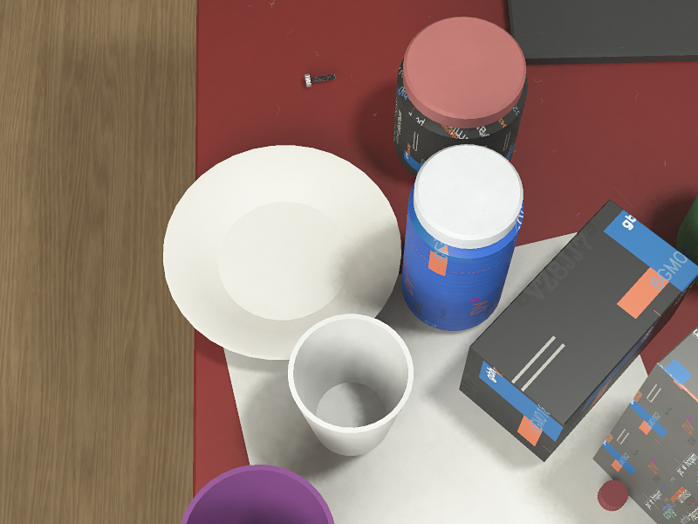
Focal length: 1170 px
camera-to-jar at pixel column 459, row 91 distance (inches)	28.8
the plate at pixel column 279, row 248 distance from lens (inches)	30.9
the cup at pixel column 351, row 381 camera depth (inches)	29.3
estimated depth of point column 348, row 44 (inches)	34.0
the cap at pixel column 612, row 495 distance from lens (inches)	27.8
front-most of point column 354, row 391, point column 194, row 34	point column 354, row 391
